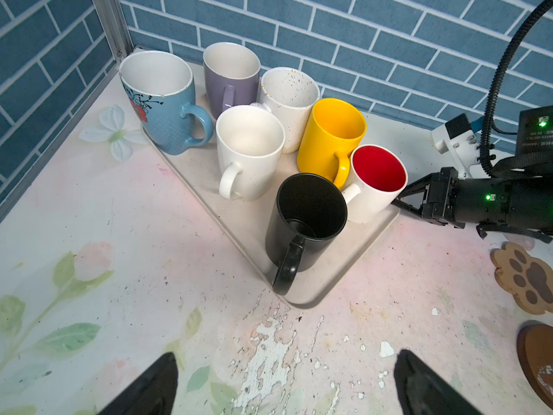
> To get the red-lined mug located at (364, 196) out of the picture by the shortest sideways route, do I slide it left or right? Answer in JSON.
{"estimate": "right"}
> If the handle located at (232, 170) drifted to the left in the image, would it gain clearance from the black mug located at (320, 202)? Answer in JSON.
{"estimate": "yes"}
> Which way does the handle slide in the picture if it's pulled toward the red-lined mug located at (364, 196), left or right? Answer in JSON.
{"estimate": "right"}
